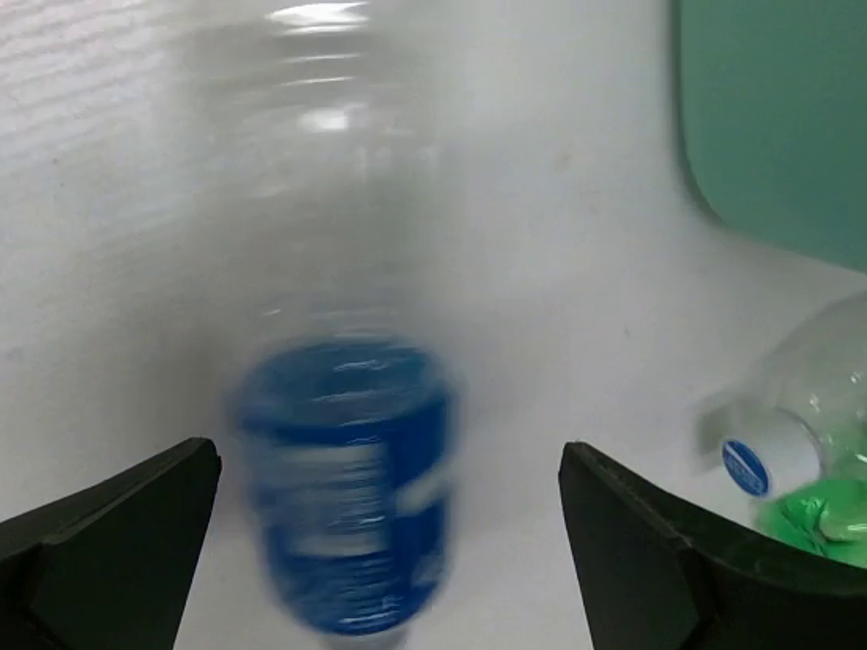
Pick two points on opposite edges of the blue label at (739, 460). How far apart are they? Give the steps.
Real size ≈ 2.5 cm
Edge pixels: (726, 440), (764, 496)
Size in the image = sqrt((764 - 726)^2 + (496 - 440)^2) = 68 px
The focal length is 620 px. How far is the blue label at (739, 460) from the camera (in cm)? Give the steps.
Distance from the camera = focal length * real size / size in the image = 620 * 2.5 / 68 = 22.8 cm
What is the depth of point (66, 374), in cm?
18.4
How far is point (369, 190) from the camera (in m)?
0.189
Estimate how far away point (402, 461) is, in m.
0.162
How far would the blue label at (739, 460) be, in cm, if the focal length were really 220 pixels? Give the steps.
Distance from the camera = focal length * real size / size in the image = 220 * 2.5 / 68 = 8.1 cm
